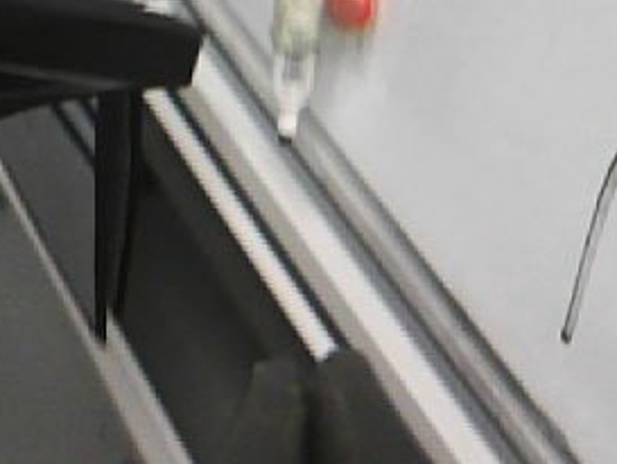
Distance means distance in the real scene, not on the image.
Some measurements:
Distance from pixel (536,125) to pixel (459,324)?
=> Straight line: 0.093 m.
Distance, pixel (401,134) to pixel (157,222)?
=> About 0.325 m apart.
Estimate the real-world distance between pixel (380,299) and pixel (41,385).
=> Close to 0.991 m.
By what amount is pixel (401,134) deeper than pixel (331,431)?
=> Depth difference is 0.272 m.
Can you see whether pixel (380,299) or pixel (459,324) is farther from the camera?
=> The farther one is pixel (380,299).
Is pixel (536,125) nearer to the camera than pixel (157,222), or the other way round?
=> That would be pixel (536,125).
